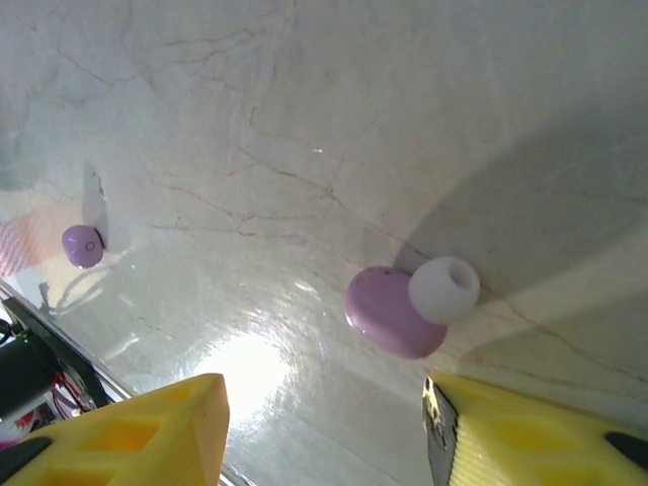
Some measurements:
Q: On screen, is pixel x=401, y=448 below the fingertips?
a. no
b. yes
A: b.
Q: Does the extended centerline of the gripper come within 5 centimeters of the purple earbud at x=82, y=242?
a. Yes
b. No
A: b.
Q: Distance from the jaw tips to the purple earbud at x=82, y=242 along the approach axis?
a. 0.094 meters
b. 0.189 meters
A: a.
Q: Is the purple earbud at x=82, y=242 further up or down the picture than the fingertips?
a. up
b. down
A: a.
